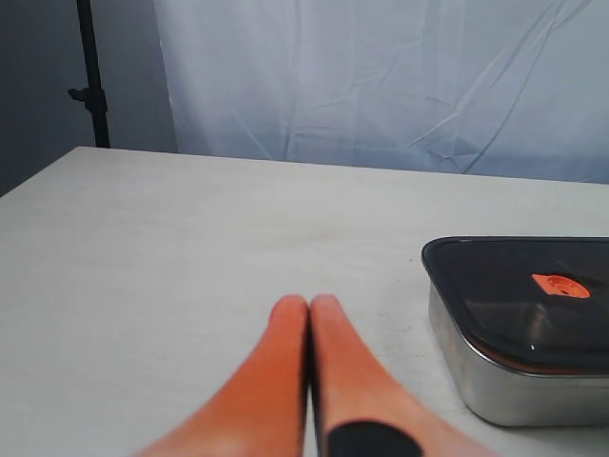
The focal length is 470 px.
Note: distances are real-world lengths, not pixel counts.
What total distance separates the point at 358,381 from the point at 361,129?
689 millimetres

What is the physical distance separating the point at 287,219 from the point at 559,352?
1.076ft

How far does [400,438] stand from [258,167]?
0.631 m

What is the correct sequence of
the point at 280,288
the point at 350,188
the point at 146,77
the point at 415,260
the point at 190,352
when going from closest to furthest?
the point at 190,352, the point at 280,288, the point at 415,260, the point at 350,188, the point at 146,77

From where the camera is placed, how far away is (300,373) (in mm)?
82

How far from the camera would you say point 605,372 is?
0.273m

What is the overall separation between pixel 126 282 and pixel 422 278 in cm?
28.3

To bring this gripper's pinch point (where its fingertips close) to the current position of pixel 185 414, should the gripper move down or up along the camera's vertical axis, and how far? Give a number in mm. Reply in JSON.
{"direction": "down", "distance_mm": 107}

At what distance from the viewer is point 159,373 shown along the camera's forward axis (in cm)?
34.7

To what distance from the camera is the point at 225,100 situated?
0.746 meters

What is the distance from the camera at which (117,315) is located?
39.8 cm

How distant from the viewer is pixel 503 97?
27.55 inches

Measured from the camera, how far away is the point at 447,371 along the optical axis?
0.359 m

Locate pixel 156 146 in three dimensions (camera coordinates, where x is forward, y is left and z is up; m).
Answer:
(0.798, 0.249, 0.104)

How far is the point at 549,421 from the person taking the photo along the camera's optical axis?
0.313 meters

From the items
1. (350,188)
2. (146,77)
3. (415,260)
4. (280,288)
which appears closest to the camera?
(280,288)

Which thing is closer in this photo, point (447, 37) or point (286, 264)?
point (286, 264)

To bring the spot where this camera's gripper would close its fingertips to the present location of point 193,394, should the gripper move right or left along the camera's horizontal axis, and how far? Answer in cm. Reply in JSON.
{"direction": "left", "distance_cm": 7.9}

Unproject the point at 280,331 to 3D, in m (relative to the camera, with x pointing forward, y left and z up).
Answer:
(0.095, 0.005, -0.025)

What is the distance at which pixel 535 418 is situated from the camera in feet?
1.019

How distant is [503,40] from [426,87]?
4.62 inches

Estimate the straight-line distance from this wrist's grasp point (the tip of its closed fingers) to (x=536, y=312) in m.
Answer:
0.244

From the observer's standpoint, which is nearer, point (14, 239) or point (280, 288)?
point (280, 288)

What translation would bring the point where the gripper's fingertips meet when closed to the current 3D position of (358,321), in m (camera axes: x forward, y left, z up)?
(0.282, -0.046, -0.066)

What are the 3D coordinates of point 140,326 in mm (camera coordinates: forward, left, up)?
(389, 134, -98)

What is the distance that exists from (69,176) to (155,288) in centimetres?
29.1

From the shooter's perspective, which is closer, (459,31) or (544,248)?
(544,248)
